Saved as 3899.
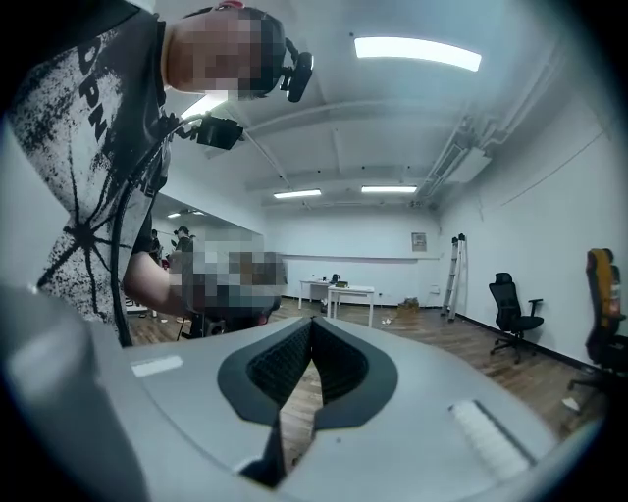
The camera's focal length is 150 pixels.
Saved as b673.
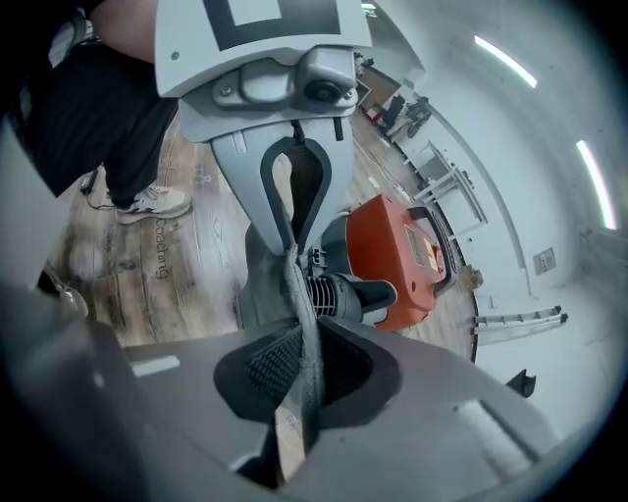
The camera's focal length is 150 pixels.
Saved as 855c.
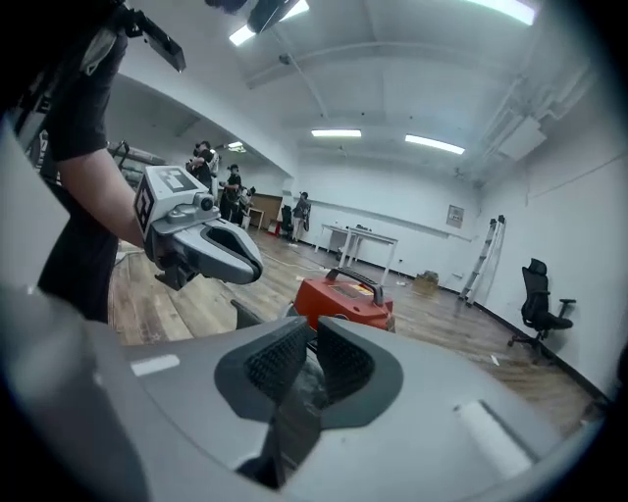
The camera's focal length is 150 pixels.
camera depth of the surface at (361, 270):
3.14 meters
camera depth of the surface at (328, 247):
4.78 meters
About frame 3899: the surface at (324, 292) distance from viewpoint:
4.62 meters
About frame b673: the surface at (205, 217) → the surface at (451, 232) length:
4.49 meters
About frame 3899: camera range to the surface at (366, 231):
4.43 meters
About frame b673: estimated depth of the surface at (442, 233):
0.19 meters
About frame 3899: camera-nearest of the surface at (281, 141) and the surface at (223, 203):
the surface at (281, 141)
